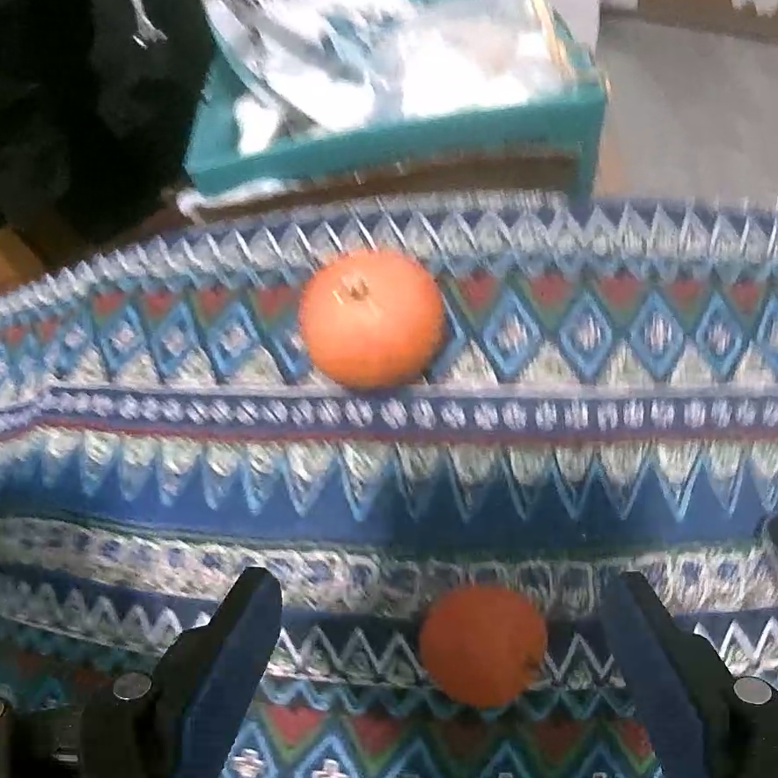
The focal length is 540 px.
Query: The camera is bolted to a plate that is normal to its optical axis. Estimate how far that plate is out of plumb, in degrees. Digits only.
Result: 59
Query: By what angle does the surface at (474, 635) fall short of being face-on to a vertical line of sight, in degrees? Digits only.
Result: 13
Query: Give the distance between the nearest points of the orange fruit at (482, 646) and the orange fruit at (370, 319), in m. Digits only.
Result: 0.091
